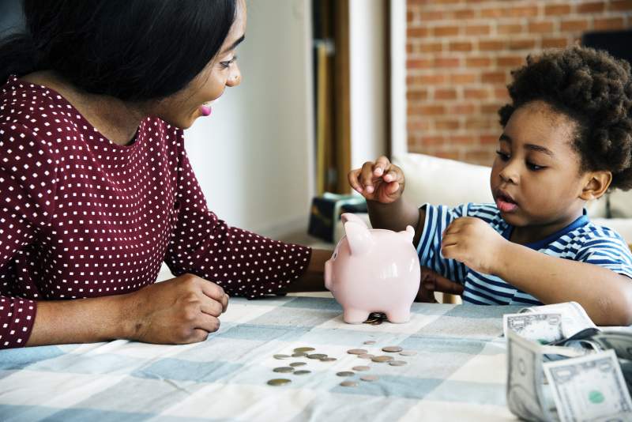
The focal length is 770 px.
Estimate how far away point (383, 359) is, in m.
0.868
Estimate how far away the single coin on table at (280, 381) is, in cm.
79.6
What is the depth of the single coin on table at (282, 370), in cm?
84.0
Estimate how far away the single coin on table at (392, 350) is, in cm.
91.1
